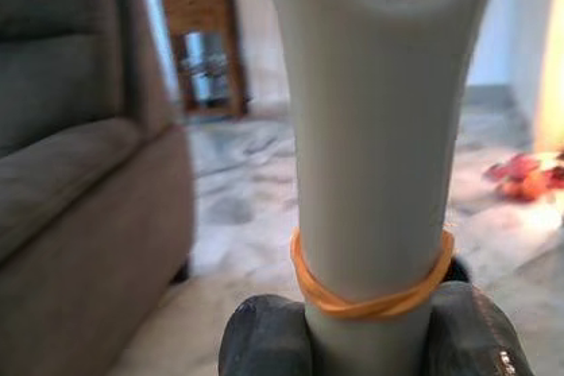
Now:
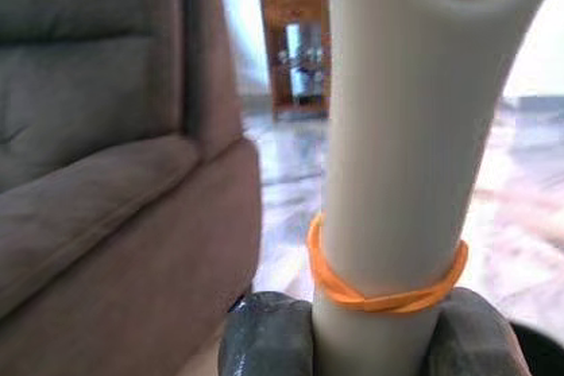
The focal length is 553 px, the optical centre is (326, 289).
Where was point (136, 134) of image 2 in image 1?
[88, 116]
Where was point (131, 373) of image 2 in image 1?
[105, 317]
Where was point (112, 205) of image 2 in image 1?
[80, 171]
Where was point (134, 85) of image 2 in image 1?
[83, 75]
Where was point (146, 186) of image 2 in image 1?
[104, 157]
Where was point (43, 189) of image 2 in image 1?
[18, 161]
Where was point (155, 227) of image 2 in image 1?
[114, 192]
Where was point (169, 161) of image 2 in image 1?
[119, 137]
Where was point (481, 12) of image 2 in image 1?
moved
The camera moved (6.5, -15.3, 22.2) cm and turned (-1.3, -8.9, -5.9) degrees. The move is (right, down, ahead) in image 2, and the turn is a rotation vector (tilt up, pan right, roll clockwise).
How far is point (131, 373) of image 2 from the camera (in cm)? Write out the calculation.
Match in image 1: (105, 317)
Lens distortion: small
Corrected for the turn = (105, 317) rotated by (1.3, 8.9, 5.9) degrees = (198, 286)
Parallax in y = 286 - 373 = -87 px
Pixels from centre = 286 - 289 = -3 px
Depth = (focal length * move down - pixels from centre * move ahead) / parallax = (553 * (-15.3) - (-3) * 22.2) / (-87) = (-8460.9 - (-66.6)) / (-87) = -8394.3 / (-87) = 96.5 cm
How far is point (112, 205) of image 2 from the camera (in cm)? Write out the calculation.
Match in image 1: (80, 171)
Lens distortion: small
Corrected for the turn = (80, 171) rotated by (1.3, 8.9, 5.9) degrees = (189, 145)
Parallax in x = 189 - 112 = 77 px
Pixels from centre = 189 - 326 = -137 px
Depth = (focal length * move right - pixels from centre * move ahead) / parallax = (553 * 6.5 - (-137) * 22.2) / 77 = (3594.5 - (-3041.4)) / 77 = 6635.9 / 77 = 86.2 cm
